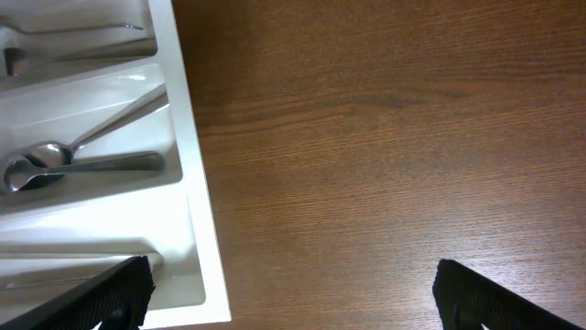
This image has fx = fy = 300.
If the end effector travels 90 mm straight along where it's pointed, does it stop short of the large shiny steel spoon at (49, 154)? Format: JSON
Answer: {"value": true}
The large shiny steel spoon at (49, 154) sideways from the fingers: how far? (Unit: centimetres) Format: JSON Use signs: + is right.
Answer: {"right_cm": -24.8}
